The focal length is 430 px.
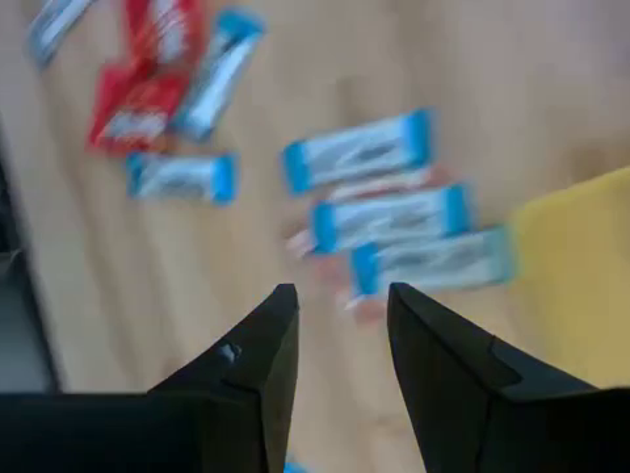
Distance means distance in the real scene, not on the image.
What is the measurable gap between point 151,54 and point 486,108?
24.9 centimetres

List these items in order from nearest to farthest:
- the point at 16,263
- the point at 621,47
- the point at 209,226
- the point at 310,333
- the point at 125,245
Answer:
the point at 621,47, the point at 310,333, the point at 209,226, the point at 125,245, the point at 16,263

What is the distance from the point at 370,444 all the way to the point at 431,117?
0.722 feet

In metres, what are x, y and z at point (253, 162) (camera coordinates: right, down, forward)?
(-0.044, -0.054, 0.309)

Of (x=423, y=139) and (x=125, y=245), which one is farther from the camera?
(x=125, y=245)

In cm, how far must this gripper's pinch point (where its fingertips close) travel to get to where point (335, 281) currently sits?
18.4

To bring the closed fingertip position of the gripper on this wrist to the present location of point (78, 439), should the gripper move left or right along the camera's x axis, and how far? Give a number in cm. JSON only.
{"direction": "left", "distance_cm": 3.0}

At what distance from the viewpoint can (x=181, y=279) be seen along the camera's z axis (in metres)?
0.34

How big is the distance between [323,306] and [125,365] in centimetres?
18.9

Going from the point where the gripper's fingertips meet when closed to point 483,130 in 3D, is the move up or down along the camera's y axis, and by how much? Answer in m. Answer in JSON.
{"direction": "up", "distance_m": 0.081}

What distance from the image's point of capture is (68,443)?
3.6 cm

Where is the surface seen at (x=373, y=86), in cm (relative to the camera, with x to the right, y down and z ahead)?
(3.8, -9.8, 27.7)

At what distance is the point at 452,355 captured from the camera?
0.07m

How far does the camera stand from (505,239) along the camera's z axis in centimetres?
25.3

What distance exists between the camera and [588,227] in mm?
240

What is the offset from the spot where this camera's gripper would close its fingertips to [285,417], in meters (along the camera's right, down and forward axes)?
(-0.016, 0.016, -0.029)

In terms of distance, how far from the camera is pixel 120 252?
356 mm

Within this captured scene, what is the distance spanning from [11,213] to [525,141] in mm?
424

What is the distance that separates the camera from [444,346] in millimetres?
76

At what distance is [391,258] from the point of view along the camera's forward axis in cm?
26.9

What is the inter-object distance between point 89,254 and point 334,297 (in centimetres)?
22.2

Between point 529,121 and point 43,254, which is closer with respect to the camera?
point 529,121

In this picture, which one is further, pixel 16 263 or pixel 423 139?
pixel 16 263

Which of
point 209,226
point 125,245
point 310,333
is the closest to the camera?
point 310,333

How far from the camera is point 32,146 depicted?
1.261ft

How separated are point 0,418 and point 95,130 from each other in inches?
14.06

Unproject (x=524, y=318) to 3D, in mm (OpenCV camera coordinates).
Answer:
(125, 49, 255)
